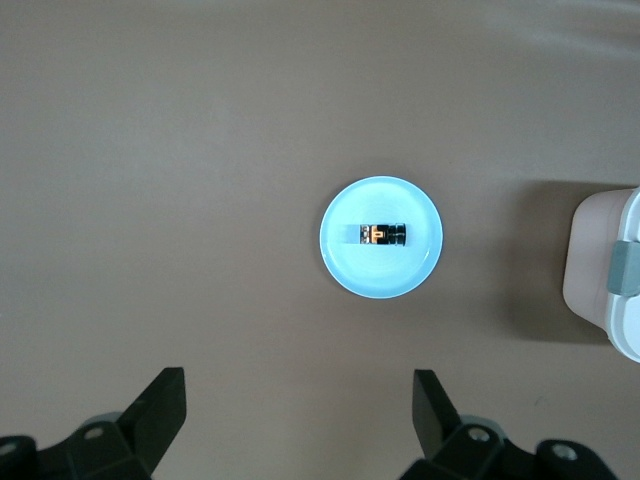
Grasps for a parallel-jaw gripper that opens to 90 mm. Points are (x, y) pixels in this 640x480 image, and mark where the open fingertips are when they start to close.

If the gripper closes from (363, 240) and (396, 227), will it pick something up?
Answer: No

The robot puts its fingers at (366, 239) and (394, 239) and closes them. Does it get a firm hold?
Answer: No

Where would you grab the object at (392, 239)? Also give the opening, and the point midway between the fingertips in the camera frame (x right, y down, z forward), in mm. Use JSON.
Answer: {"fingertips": [[379, 249], [382, 216]], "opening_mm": 50, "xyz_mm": [87, -16, 586]}

